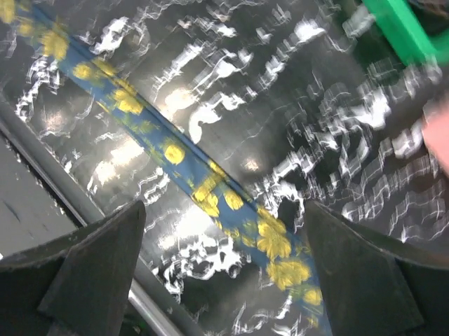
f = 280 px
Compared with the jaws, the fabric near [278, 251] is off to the right.
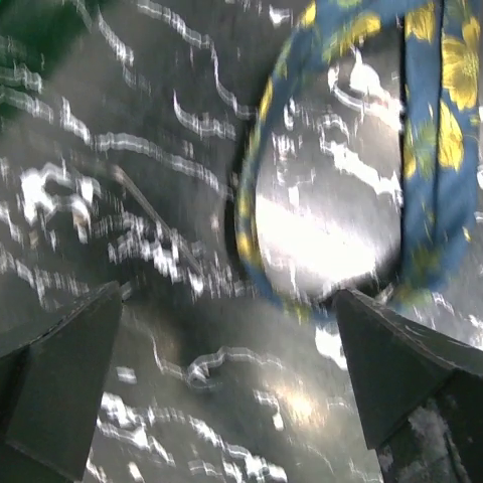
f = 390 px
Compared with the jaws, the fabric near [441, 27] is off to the right.
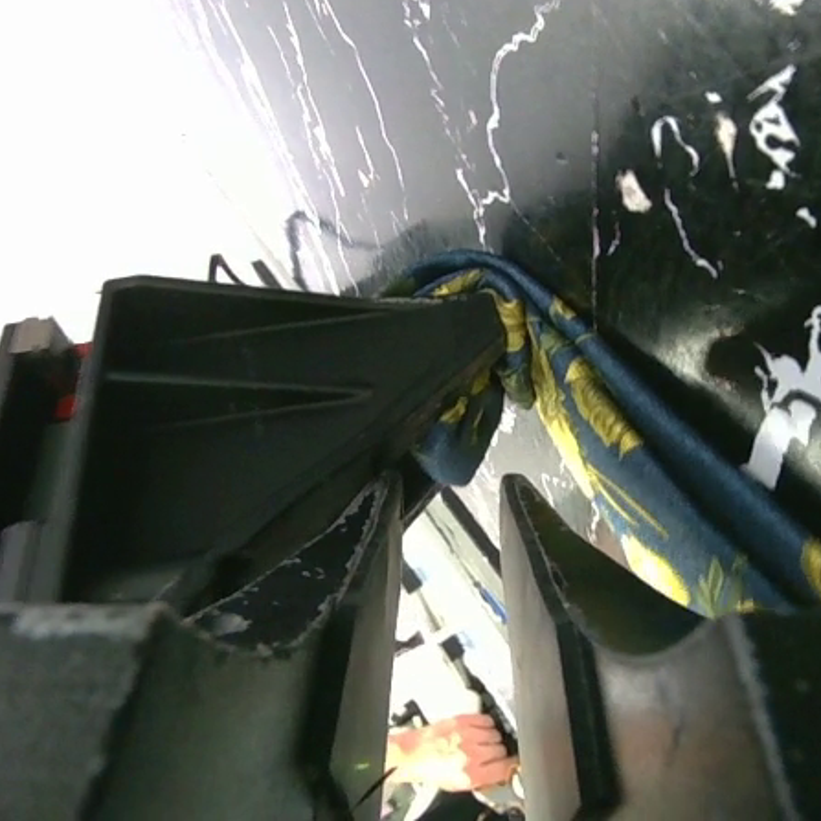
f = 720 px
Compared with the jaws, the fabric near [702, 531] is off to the right.
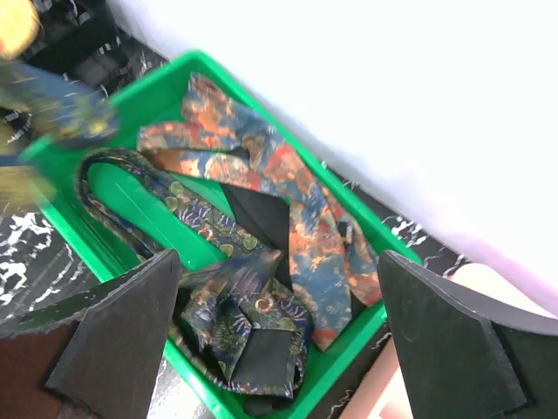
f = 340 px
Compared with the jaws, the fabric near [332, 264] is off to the right.
